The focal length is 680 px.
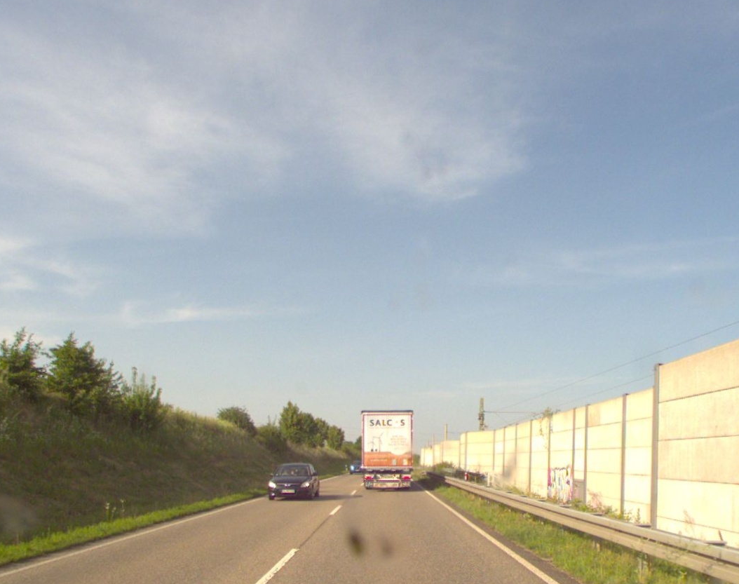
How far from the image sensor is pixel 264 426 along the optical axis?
7160cm

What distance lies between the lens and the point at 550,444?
37.2m

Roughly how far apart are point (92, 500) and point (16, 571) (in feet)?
38.3

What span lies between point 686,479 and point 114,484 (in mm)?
17787

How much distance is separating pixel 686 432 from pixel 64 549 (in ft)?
46.1

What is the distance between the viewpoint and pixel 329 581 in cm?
791

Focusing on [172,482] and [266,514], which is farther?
[172,482]

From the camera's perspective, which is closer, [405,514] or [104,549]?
[104,549]

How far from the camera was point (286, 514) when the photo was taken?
1847 centimetres

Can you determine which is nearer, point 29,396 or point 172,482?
point 29,396

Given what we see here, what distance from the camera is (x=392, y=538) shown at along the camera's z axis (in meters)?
12.5

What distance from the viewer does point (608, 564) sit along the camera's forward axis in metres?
8.75

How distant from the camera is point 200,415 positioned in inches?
2162

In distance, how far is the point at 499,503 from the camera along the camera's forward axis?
1831cm

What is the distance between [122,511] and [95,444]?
8.95 metres

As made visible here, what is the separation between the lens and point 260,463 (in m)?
52.8

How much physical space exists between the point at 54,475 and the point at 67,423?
7365 mm

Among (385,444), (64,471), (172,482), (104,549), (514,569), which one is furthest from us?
(385,444)

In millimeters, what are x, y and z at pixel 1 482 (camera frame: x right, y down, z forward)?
(-9379, 4740, 16697)

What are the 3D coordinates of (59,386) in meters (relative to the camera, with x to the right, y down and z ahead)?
(-12.74, 3.86, 27.91)

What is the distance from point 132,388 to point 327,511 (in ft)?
62.1

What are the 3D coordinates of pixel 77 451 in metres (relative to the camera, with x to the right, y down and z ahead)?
(-10.38, 5.55, 23.54)

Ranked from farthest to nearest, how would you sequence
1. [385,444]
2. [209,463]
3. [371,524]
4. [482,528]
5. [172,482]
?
[209,463] → [385,444] → [172,482] → [371,524] → [482,528]
